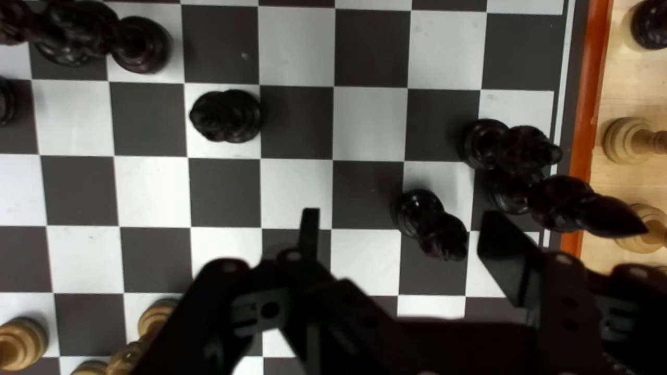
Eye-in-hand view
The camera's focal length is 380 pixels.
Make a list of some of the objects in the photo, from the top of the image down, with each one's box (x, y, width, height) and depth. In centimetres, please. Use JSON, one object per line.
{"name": "chessboard", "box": [0, 0, 588, 374], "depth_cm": 21.4}
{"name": "black chess piece", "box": [0, 0, 171, 74], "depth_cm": 14.5}
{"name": "wooden chess piece", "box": [110, 16, 62, 58], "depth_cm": 18.7}
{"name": "black chess piece", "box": [189, 90, 74, 53], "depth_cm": 16.0}
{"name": "wooden chess piece", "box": [603, 117, 64, 47], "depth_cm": 22.0}
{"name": "black chess piece", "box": [459, 119, 104, 57], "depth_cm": 19.4}
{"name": "wooden chess piece", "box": [458, 119, 51, 51], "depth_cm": 19.8}
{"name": "black chess piece", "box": [480, 168, 65, 47], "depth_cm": 20.1}
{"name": "black chess piece", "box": [528, 176, 120, 63], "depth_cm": 16.0}
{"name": "black chess piece", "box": [392, 189, 75, 72], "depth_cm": 19.5}
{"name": "wooden chess piece", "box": [106, 299, 71, 76], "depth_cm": 17.5}

